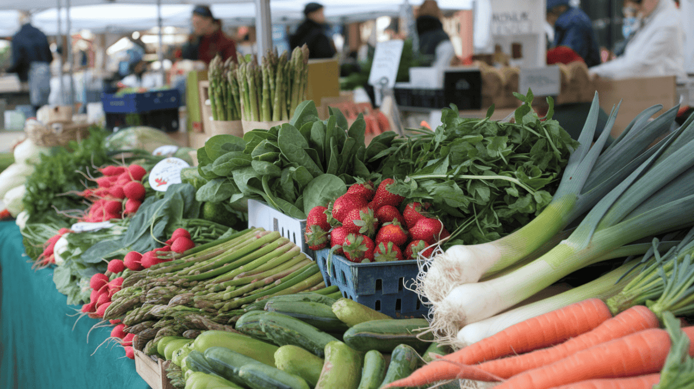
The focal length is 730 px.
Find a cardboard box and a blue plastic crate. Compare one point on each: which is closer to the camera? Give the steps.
Cardboard box: at (635, 97), depth ≈ 246.0 cm
Blue plastic crate: at (375, 284), depth ≈ 83.0 cm
Comparison: 83.0 < 246.0
Answer: blue plastic crate
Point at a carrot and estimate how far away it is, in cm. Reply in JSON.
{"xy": [575, 344], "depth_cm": 71.3}
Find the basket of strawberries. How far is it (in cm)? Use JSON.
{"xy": [374, 246], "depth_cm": 84.6}
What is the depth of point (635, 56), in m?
2.704
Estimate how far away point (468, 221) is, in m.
0.863
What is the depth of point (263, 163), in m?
0.970
